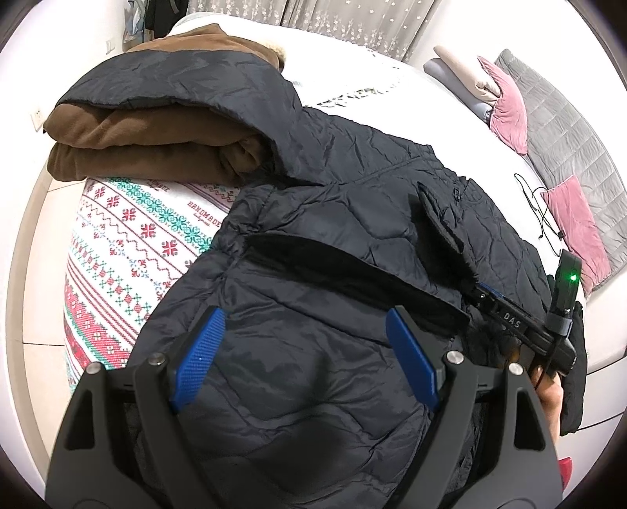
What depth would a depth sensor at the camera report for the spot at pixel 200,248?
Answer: 20.0 centimeters.
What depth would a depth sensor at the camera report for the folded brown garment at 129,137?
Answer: 16.5 centimeters.
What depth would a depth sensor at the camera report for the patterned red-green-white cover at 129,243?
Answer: 17.4 centimeters.
